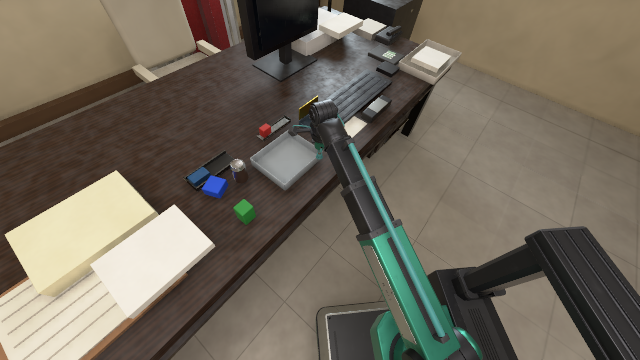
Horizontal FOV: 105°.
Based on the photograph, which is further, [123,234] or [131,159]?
[131,159]

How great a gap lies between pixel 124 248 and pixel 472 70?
3.940 metres

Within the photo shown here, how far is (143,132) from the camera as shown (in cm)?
122.1

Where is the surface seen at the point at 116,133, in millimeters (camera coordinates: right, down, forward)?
(-1002, -229, 1206)

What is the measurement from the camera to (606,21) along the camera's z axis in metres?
2.311

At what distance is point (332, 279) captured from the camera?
1.602m

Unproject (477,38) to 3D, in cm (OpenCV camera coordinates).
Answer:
(193.8, -174.1, 301.4)

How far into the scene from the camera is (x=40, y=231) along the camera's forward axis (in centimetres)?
82.2

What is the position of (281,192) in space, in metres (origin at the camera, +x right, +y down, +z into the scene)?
(-0.168, 0.055, 1.071)

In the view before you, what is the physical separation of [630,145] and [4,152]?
16.005ft

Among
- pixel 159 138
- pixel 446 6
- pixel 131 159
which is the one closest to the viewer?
pixel 131 159

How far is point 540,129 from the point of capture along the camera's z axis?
2.609 meters

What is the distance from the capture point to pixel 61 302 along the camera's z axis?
76.0 cm

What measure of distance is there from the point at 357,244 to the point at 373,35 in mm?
1593

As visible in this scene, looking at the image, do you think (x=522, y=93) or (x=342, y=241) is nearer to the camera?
(x=342, y=241)

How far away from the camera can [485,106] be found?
278.1 centimetres

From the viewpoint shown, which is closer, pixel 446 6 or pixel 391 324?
pixel 391 324

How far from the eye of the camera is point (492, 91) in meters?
2.963

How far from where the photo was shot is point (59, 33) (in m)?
2.037

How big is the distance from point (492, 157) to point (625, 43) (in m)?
1.653

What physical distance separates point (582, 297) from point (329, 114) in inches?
24.96

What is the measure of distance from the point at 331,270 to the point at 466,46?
329.3 cm

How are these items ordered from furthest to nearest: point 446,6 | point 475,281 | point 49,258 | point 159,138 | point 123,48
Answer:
point 446,6 → point 123,48 → point 159,138 → point 49,258 → point 475,281
